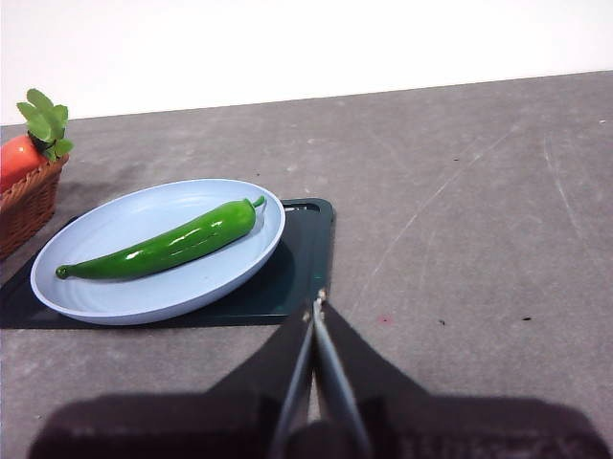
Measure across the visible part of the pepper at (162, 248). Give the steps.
Actual span ≈ 14.1 cm
Edges: (86, 278), (255, 214)
Span in pixels = √((255 − 86)² + (278 − 214)²) = 181 px
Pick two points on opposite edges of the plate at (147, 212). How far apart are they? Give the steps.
Actual span ≈ 18.9 cm
Edges: (32, 289), (284, 217)
Span in pixels = √((284 − 32)² + (289 − 217)²) = 262 px
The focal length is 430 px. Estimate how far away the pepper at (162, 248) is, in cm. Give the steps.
Distance = focal length × actual span ÷ span in pixels = 430 × 14.1 ÷ 181 = 33.5 cm
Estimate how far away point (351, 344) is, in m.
0.099
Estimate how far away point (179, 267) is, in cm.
35.5
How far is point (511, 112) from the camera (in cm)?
57.2
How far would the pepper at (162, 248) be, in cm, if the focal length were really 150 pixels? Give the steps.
Distance = focal length × actual span ÷ span in pixels = 150 × 14.1 ÷ 181 = 11.7 cm
